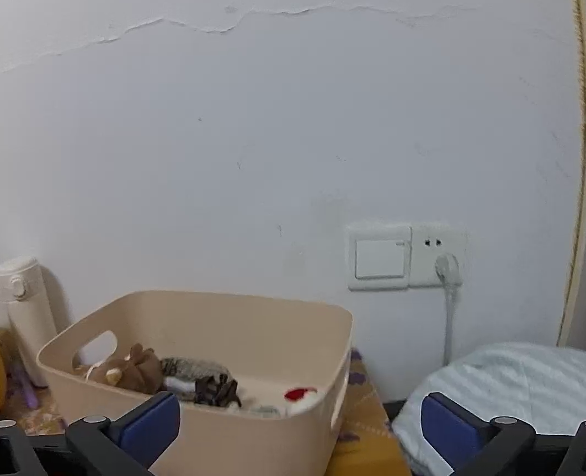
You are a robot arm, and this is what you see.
The surface at column 577, row 271 — depth (millimetres)? No need to be exact.
roughly 567 millimeters
closest to cam between the surface at column 533, row 454 and the surface at column 475, row 116?
the surface at column 533, row 454
I'd like the distance from the camera to the surface at column 261, row 183. Use millimetres. No need to be exact.
roughly 515 millimeters
How far is the surface at column 533, row 454 from the surface at column 14, row 397 (millimetres)? No need to be exact.
roughly 611 millimeters
Camera-to-surface at column 1, row 365 range (millimetres)? No need to be exact.
roughly 421 millimeters
